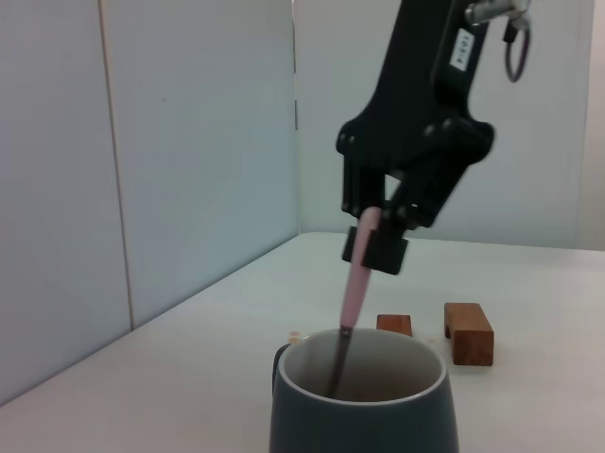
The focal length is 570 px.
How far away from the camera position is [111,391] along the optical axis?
1.458ft

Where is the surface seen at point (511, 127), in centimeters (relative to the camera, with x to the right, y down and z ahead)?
(29.3, -13.8, 78.9)

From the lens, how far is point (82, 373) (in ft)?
1.564

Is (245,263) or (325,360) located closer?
(325,360)

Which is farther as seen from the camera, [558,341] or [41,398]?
[558,341]

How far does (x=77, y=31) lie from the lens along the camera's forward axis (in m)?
0.475

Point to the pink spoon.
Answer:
[356, 284]

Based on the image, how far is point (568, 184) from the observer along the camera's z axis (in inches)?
30.78

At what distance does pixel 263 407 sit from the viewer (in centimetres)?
41.1

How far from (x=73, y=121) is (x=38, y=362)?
197 mm

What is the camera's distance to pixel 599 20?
120.0 centimetres

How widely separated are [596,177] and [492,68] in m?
0.658

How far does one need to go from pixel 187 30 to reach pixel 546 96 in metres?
0.471

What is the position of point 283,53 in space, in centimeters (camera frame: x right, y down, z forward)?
(-1.9, -25.4, 83.4)

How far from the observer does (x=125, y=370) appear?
0.478 metres

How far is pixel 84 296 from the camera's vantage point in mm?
502

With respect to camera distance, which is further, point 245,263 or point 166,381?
point 245,263

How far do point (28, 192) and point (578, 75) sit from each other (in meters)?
0.666
